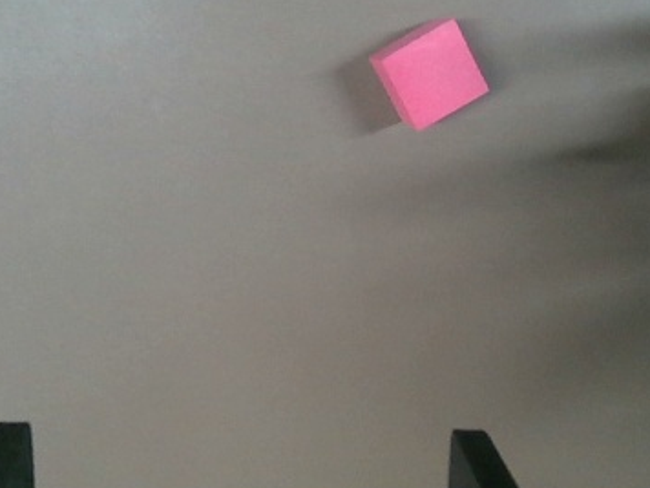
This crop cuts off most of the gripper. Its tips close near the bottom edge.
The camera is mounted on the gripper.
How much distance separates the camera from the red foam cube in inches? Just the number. 20.0
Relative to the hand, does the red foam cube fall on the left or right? right
